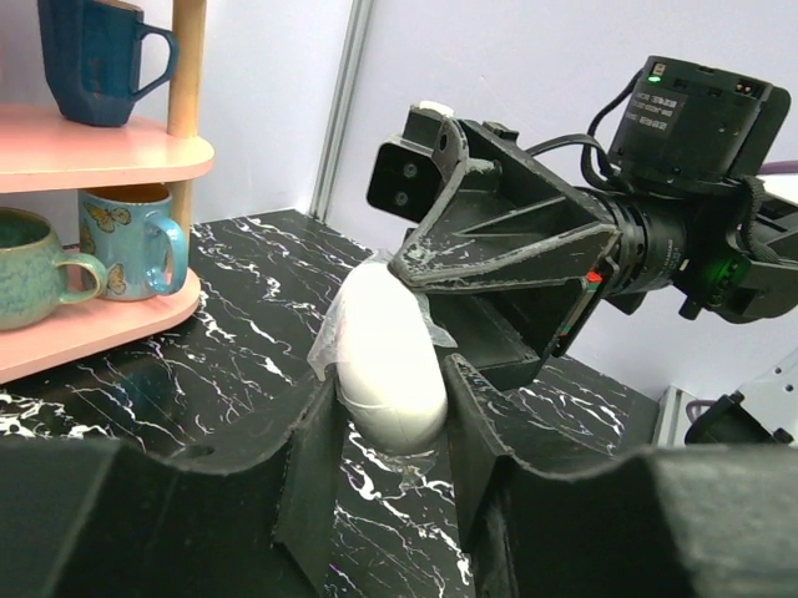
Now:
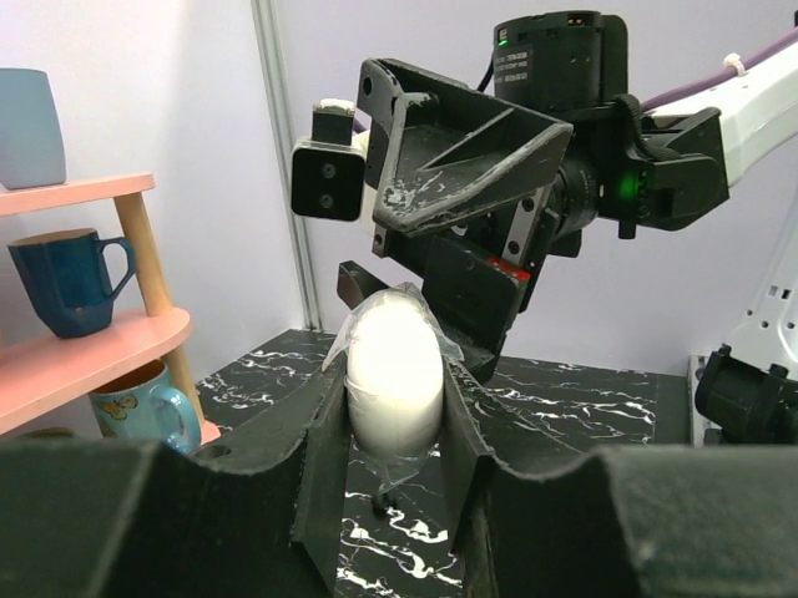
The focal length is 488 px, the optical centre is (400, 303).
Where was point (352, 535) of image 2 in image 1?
hidden
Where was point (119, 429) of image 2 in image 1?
[100, 240]
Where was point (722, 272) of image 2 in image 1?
hidden
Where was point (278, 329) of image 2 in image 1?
[283, 204]
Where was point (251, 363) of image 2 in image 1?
[246, 227]
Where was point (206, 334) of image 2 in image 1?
[211, 179]
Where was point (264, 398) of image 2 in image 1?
[251, 267]
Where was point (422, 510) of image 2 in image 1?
hidden
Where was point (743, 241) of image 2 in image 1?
hidden
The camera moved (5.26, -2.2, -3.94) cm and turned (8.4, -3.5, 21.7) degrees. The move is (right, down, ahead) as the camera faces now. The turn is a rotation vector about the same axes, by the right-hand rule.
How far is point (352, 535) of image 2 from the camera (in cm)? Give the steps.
In image 1: hidden, so can't triangulate
Depth by eye ≈ 48.5 cm
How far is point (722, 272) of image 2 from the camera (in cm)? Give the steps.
In image 1: hidden, so can't triangulate
Depth by eye ≈ 69.8 cm
